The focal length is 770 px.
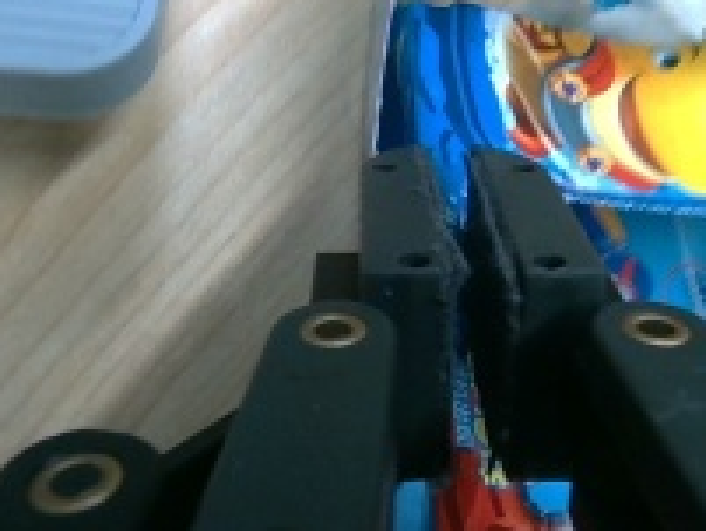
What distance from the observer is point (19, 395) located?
0.354ft

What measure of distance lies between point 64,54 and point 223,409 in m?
0.054

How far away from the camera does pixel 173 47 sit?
0.137 m

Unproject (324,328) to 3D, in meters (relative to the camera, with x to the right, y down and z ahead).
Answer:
(-0.003, 0.006, 0.077)

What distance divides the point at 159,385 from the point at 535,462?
56 mm

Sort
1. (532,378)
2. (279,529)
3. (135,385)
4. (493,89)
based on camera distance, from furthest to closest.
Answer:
(493,89) → (135,385) → (532,378) → (279,529)

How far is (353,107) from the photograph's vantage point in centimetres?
14.1

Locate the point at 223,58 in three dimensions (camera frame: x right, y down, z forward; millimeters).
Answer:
(-23, -38, 139)

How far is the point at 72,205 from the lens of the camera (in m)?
0.120

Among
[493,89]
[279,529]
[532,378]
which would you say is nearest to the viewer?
[279,529]

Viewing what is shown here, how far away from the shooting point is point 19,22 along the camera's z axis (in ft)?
0.312

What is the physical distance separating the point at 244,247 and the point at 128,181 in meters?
0.021

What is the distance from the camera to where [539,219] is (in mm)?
88

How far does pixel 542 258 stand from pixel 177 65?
83 mm

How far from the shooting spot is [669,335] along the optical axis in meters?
0.072

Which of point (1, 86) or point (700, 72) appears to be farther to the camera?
point (700, 72)

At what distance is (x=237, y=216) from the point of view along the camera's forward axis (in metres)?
0.127

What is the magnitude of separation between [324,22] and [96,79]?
0.203 ft

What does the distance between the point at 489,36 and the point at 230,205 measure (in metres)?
0.057

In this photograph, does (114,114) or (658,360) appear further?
(114,114)

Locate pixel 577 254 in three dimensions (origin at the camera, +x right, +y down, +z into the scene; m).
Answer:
(0.024, -0.001, 0.080)

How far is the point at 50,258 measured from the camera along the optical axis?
116mm
